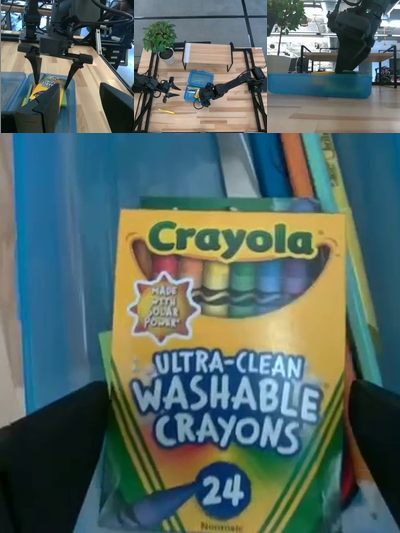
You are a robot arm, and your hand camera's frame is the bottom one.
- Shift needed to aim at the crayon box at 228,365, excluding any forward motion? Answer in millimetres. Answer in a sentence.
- Move the gripper 1 millimeter left and 10 millimeters up.
